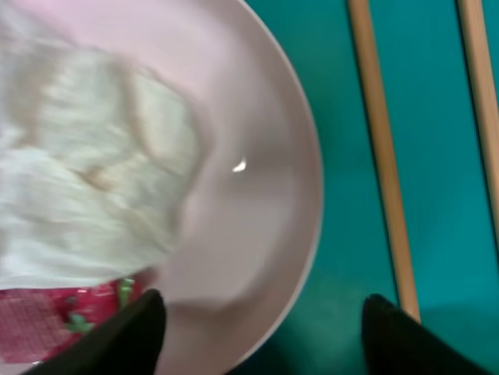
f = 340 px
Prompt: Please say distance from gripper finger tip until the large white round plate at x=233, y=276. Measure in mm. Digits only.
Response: 54

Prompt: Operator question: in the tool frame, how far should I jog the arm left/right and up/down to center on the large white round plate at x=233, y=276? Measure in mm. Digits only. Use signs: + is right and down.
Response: (-13, 27)

